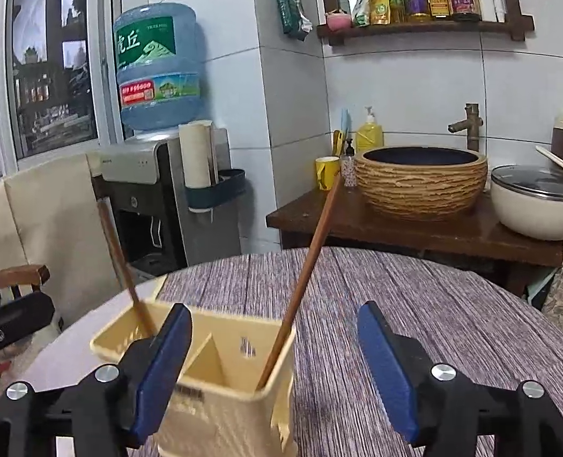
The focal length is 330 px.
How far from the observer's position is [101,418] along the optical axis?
6.0 cm

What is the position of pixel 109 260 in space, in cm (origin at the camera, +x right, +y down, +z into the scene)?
(-59.9, 11.4, 103.9)

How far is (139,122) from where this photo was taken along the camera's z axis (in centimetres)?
86.9

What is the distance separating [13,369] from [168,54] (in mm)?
876

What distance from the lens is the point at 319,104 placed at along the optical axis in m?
1.133

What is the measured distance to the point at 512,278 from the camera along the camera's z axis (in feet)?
2.081

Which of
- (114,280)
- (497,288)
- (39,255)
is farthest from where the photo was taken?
(114,280)

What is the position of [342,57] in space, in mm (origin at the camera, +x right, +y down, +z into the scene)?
(230, -630, 1089)

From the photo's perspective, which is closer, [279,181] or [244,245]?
[279,181]

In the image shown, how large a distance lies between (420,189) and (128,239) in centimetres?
90.1

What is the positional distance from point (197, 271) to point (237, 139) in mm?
502

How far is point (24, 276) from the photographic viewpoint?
0.645 m

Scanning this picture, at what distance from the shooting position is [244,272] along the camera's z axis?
2.021 ft

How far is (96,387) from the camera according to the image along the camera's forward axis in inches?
2.76

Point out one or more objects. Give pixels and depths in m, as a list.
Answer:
- purple striped cloth [434,321]: 0.423 m

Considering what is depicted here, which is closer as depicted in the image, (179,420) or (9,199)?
(179,420)

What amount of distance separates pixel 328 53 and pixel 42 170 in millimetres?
1072

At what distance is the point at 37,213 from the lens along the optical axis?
0.796 meters
